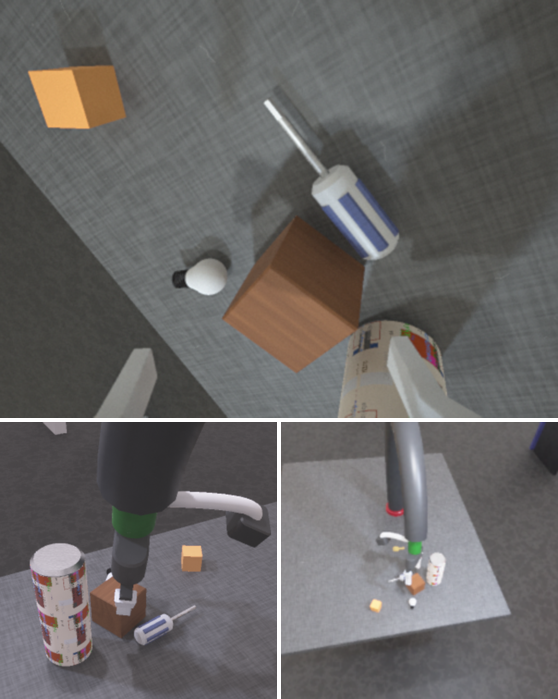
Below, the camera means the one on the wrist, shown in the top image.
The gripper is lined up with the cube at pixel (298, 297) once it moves 1.2 cm to the right and 1.0 cm up.
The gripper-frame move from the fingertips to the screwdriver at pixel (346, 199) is 3.4 cm to the right, 5.0 cm up and 3.9 cm forward.
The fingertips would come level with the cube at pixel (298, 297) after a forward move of 2.3 cm.
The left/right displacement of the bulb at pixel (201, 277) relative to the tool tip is 4.0 cm to the left.
